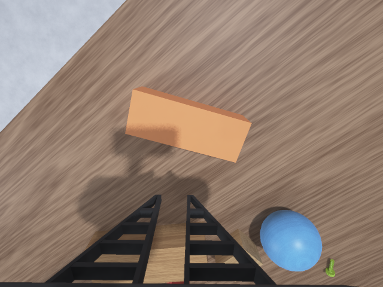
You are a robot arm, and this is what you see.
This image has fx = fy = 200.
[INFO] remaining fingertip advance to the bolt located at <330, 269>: 11.2 cm
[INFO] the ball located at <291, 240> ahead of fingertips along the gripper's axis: 6.3 cm
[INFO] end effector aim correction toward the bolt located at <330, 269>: 21.9 cm right and 21.0 cm down
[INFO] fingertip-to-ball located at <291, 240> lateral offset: 11.7 cm right
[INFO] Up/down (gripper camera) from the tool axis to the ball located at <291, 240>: down
